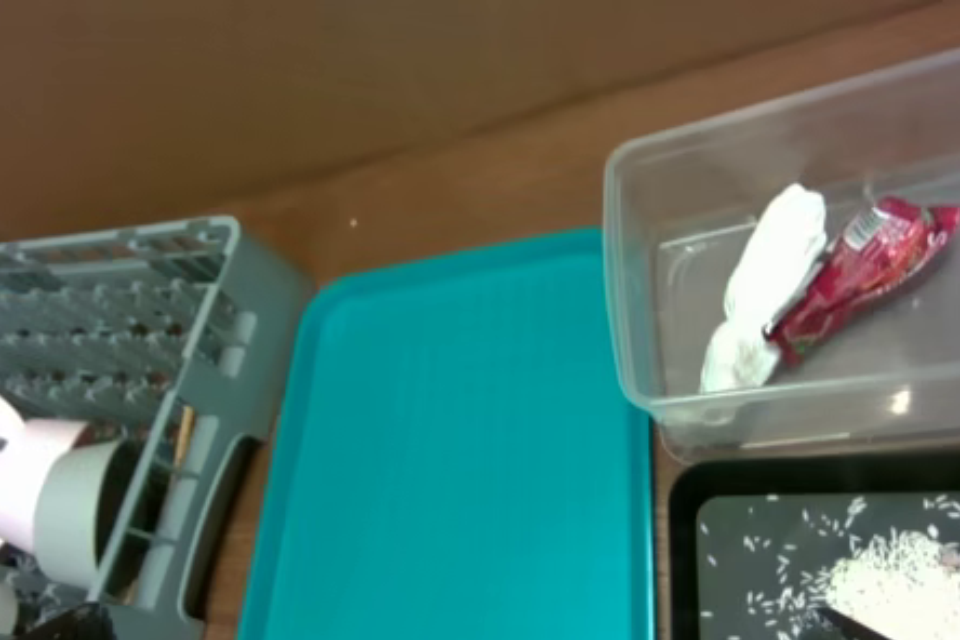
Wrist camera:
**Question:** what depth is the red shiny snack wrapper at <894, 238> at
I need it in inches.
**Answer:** 17.1 inches

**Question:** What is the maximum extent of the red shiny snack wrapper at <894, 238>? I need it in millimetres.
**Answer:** 134 millimetres

